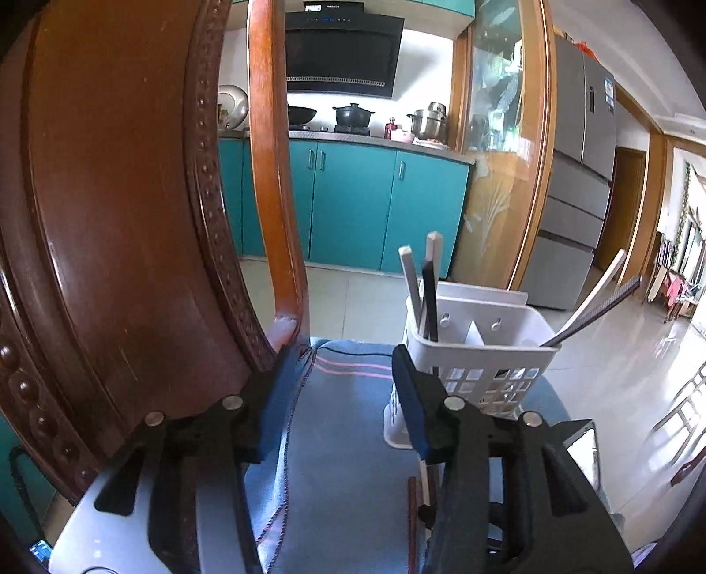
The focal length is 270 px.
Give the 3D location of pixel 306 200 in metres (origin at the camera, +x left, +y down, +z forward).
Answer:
(0.182, -0.444, 1.357)

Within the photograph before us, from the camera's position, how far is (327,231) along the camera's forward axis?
1430 mm

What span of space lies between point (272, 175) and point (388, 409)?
0.852 feet

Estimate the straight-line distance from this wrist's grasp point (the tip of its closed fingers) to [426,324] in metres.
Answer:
0.070

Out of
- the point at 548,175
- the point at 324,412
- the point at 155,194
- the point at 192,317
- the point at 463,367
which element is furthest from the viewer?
the point at 548,175

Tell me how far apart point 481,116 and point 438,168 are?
41.2cm

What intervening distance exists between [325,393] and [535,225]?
924 mm

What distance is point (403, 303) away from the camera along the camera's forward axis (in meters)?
1.305

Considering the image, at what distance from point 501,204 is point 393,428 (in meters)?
1.047

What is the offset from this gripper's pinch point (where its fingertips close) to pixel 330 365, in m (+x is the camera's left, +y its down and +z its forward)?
(0.012, 0.063, 0.192)

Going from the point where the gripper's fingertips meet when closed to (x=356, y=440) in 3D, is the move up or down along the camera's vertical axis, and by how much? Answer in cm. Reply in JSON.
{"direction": "down", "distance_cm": 12.2}

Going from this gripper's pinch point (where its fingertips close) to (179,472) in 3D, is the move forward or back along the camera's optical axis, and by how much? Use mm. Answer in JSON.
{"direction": "back", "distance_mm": 82}

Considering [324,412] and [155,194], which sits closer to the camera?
[155,194]

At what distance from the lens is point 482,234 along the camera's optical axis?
43.83 inches

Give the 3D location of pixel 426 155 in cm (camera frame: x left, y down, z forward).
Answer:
(-42.6, -65.4, 120.5)

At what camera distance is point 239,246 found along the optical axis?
56.88 inches

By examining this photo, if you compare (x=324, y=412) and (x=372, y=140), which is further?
(x=372, y=140)

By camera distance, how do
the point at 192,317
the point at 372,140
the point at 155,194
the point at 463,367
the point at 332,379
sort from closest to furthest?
the point at 155,194
the point at 192,317
the point at 463,367
the point at 332,379
the point at 372,140

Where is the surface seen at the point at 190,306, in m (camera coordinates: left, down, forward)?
(0.079, 0.011, 0.128)

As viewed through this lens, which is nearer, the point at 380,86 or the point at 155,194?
the point at 155,194

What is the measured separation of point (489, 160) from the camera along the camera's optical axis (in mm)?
1056

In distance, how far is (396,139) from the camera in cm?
128.9

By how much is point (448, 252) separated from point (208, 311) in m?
1.470

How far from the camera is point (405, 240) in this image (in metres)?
1.426

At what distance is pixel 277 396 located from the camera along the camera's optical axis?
8.2 cm

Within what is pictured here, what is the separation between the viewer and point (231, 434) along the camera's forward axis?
0.200 feet

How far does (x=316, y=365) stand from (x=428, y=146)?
1311 millimetres
